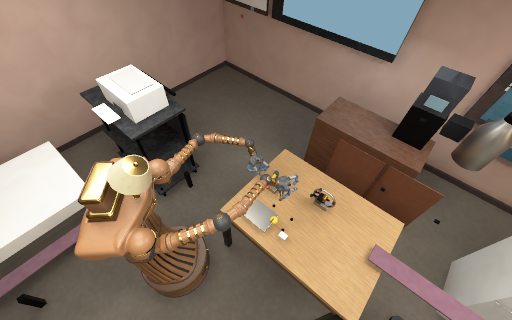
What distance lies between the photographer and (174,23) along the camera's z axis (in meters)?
3.55

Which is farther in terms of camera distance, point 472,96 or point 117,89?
point 472,96

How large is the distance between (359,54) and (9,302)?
4.51 meters

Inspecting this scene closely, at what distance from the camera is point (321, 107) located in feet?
12.85

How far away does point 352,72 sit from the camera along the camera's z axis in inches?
127.23

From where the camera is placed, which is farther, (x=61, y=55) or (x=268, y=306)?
(x=61, y=55)

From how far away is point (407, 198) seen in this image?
2296 mm

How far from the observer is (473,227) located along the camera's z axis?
279.3cm

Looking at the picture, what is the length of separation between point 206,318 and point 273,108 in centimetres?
305.9

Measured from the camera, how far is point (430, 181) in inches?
125.52

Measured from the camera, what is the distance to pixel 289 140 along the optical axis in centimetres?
356.7

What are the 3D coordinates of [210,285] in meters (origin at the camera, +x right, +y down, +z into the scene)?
(-0.441, 1.216, 2.307)

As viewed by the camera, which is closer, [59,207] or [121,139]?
[59,207]

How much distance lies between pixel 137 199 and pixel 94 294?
5.211 ft

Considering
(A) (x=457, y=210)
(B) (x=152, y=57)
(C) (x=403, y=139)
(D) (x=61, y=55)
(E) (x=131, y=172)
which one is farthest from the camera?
(B) (x=152, y=57)

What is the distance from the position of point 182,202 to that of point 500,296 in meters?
2.90

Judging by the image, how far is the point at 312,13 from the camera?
118.06 inches

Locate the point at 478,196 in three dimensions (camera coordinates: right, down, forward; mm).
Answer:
(2850, 468, 3050)

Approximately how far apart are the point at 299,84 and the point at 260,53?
884mm

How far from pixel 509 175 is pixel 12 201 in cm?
504.2

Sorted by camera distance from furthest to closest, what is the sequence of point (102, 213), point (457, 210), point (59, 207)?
point (457, 210) > point (59, 207) > point (102, 213)

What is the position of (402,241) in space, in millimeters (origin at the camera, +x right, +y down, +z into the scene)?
(1633, 909, 2655)

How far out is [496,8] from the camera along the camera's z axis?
6.773 feet
